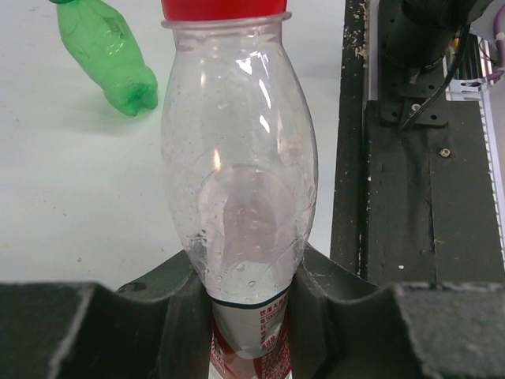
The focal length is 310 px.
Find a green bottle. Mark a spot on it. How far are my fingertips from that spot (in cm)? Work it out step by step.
Where the fingertips would meet: at (251, 228), depth ≈ 14.9 cm
Green bottle: at (97, 35), depth ≈ 27.0 cm
Forward = object depth - fingertip depth = 27.0 - 14.9 = 12.1 cm
Right of the fingertips ≈ -13.8 cm
Down from the fingertips ≈ -15.5 cm
Straight-line distance = √(forward² + right² + down²) = √(12.1² + (-13.8)² + (-15.5)²) = 24.0 cm
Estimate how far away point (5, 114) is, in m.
0.39
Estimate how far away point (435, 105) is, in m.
0.33
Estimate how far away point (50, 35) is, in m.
0.44
